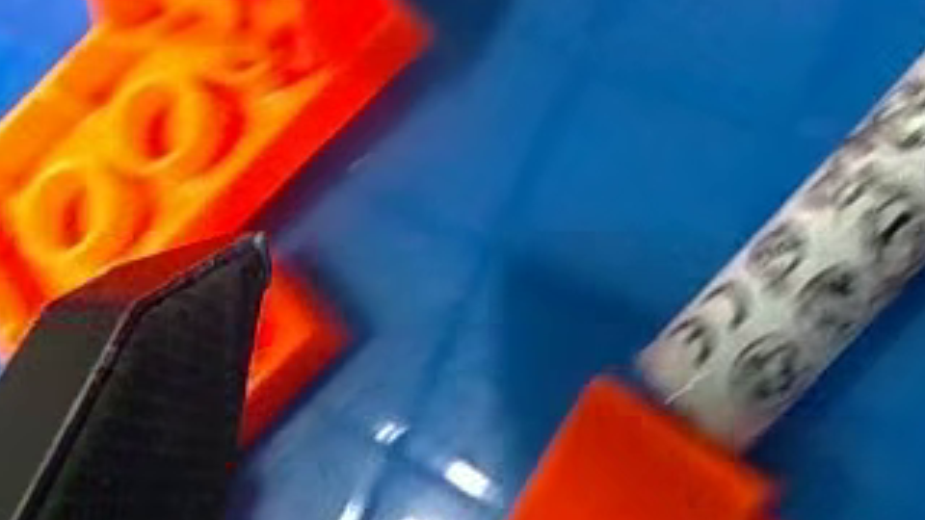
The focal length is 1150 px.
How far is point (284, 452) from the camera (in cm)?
13.1
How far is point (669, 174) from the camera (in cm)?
12.3
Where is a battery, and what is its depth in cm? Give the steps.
Position in the image: (854, 229)
Opposite edges: (807, 178), (913, 277)
Apparent size = √((913 − 807)² + (277 − 178)²) = 145 px
Actual size ≈ 1.4 cm
Distance = focal length × actual size ÷ apparent size = 1150 × 1.4 ÷ 145 = 11.1 cm
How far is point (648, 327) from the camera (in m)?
0.121
